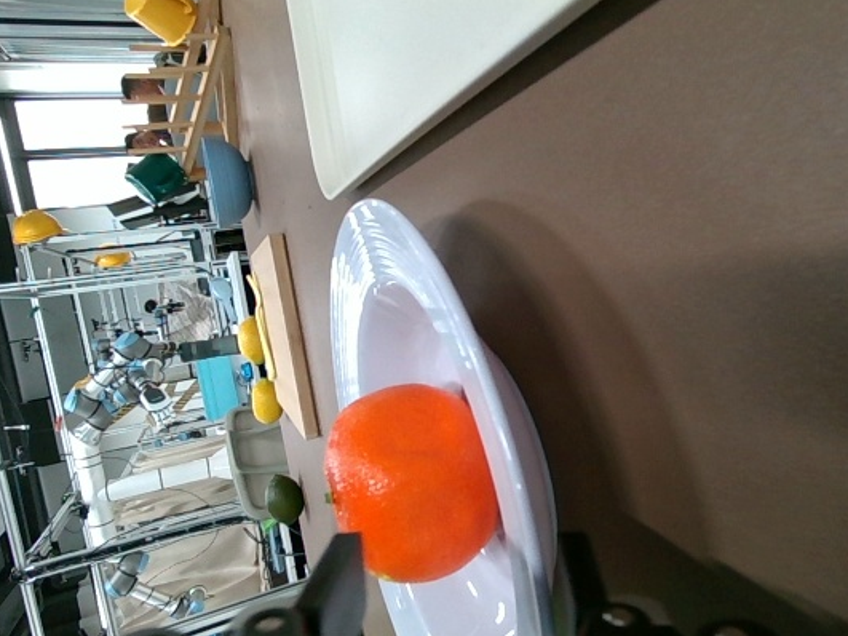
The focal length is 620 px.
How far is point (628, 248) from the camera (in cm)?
14.6
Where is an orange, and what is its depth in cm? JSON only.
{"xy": [409, 480], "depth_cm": 19.7}
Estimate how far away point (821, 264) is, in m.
0.101
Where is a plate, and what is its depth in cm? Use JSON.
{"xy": [473, 628], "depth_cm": 24.7}
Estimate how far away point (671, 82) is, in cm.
12.4
